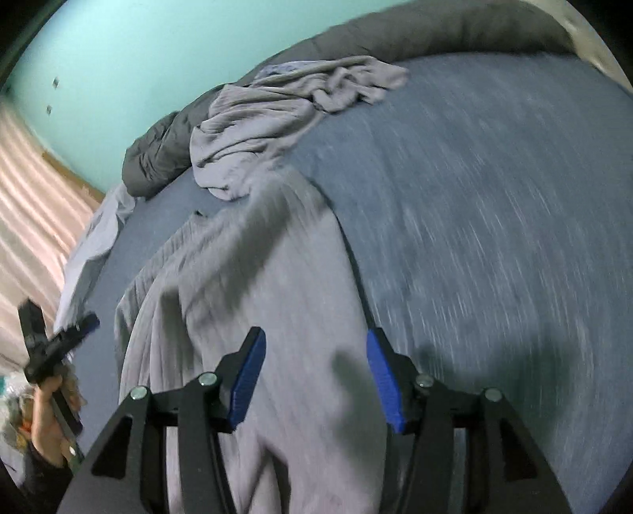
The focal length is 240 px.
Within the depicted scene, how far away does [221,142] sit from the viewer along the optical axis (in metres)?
0.459

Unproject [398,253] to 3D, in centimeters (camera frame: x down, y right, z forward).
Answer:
(-1.5, 7.0, 19.9)

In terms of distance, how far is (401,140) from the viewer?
27.8 cm

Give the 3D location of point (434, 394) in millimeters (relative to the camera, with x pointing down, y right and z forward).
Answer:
(41, 40, 67)

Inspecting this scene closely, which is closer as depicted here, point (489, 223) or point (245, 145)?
point (489, 223)

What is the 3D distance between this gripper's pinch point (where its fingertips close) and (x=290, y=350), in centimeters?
5.6

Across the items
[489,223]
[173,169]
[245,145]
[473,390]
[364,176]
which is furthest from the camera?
[173,169]

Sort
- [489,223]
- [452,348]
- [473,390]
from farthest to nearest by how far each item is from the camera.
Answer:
[489,223]
[452,348]
[473,390]

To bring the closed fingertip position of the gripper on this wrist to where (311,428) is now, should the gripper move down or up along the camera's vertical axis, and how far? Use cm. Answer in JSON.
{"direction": "down", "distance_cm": 7.0}

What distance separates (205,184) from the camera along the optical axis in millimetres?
470

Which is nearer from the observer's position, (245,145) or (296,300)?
(296,300)

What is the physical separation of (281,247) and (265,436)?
16.6 centimetres

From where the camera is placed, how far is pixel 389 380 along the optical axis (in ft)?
0.265

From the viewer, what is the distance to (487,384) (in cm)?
11.6

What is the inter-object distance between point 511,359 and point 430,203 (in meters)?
0.156

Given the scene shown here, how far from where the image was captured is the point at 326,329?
0.176m

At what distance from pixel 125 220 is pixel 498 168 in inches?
54.69

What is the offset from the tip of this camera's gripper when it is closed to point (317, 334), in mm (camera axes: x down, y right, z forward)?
(10, 0, 47)

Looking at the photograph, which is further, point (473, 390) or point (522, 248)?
point (522, 248)

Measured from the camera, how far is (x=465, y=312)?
148 millimetres

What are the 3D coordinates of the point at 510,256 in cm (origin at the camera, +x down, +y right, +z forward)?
(-1.2, 15.2, 14.6)

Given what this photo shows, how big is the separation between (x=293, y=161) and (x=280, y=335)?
1.015 ft

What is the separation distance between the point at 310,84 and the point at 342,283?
47.8cm

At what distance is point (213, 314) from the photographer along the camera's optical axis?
0.679 ft

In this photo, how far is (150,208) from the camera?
75.8cm

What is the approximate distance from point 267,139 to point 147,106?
3.387 ft

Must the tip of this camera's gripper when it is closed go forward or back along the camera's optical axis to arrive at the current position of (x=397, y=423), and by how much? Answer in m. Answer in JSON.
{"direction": "back", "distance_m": 0.065}
